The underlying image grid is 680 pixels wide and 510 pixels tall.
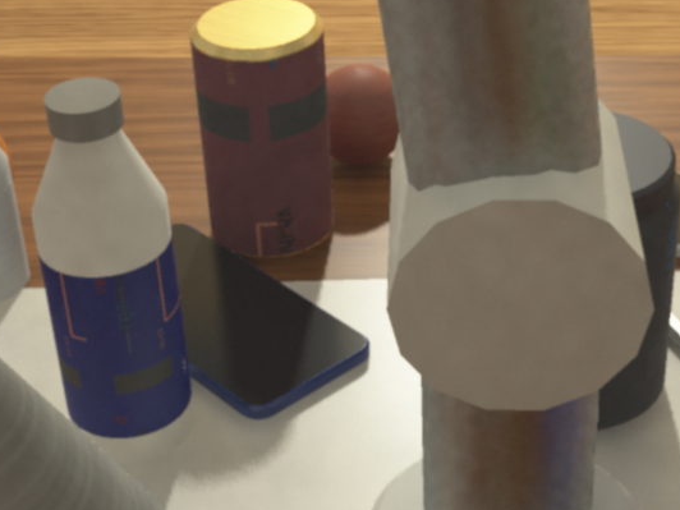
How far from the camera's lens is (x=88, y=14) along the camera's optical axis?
281.0cm

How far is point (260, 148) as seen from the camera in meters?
0.768

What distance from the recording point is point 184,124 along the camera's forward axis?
93.4 centimetres

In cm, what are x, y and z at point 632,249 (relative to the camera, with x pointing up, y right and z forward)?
(0.2, 8.7, 46.4)

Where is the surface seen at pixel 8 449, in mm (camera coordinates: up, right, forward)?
(-34, -58, 270)

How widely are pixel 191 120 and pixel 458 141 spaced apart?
0.492 metres

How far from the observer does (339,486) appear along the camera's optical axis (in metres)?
0.662

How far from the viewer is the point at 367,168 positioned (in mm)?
882

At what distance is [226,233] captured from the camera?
806 mm

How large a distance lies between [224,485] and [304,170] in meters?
0.186

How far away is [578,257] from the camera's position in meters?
0.467

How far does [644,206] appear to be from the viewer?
0.623 meters

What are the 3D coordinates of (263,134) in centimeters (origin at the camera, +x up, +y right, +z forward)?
(5.9, -3.7, 76.3)

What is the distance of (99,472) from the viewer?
292mm
